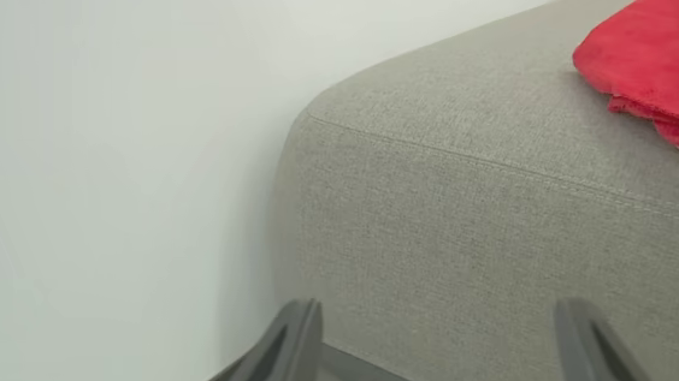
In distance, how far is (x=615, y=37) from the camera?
0.42 m

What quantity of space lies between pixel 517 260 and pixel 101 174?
0.32 m

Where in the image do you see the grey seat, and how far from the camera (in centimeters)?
(644, 214), 35.9 centimeters

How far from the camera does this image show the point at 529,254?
0.41 m

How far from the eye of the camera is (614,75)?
410 millimetres

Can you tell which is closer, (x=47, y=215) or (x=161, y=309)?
(x=47, y=215)

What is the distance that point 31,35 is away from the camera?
41.6cm

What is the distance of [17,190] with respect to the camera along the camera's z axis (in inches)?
17.21

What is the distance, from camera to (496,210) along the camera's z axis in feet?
1.38

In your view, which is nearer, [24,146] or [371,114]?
[24,146]

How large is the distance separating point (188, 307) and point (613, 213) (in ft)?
1.32

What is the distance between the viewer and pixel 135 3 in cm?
46.0

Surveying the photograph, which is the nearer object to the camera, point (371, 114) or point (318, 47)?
point (371, 114)

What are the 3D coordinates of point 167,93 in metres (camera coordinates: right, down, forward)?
(-0.133, -0.076, 0.503)

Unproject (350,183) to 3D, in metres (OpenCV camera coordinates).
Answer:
(0.010, -0.006, 0.497)

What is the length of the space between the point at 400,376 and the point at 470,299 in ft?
0.42

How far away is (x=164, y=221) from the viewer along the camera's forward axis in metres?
0.54

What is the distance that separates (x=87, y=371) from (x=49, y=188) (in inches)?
6.60
